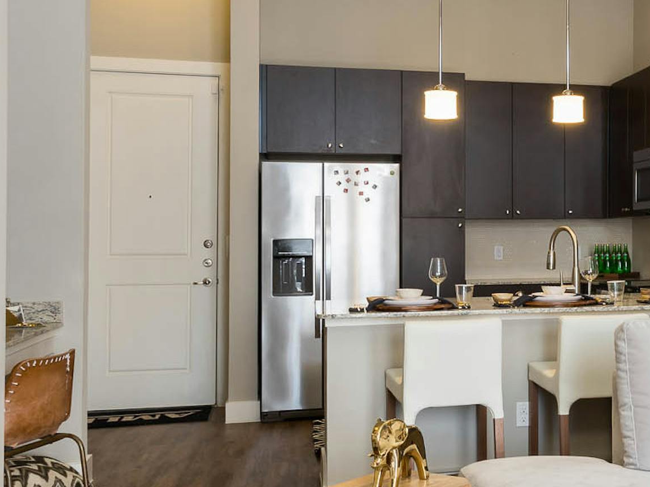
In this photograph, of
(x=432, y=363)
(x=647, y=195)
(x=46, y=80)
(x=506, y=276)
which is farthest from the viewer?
(x=506, y=276)

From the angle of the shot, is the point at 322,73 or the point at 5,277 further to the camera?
the point at 322,73

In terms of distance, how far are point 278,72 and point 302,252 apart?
3.48 feet

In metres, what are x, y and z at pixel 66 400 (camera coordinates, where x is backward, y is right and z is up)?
(-3.85, -0.84, -0.55)

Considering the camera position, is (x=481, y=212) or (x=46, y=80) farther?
(x=481, y=212)

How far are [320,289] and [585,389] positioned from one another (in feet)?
8.92

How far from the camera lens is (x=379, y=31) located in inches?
256

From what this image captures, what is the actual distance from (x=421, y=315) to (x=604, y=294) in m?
1.63

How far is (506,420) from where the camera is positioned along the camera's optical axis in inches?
156

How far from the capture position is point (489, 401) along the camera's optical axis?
139 inches

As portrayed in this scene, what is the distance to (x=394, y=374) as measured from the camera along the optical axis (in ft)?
12.4

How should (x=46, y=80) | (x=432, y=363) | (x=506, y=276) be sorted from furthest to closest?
(x=506, y=276) → (x=46, y=80) → (x=432, y=363)

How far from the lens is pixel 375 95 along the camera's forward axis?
6.14 metres

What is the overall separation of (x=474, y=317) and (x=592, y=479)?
1.26m

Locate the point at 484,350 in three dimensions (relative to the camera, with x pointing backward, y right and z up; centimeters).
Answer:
(-353, 56, -38)

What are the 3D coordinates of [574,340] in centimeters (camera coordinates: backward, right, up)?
(-345, 87, -35)

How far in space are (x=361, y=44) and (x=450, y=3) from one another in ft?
2.18

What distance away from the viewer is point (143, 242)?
6533 millimetres

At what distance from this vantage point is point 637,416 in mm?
2661

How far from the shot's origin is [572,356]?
3.47 metres

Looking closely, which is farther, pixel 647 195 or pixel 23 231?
pixel 647 195

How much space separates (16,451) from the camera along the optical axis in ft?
11.9

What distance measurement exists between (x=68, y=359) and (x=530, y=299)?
5.56ft
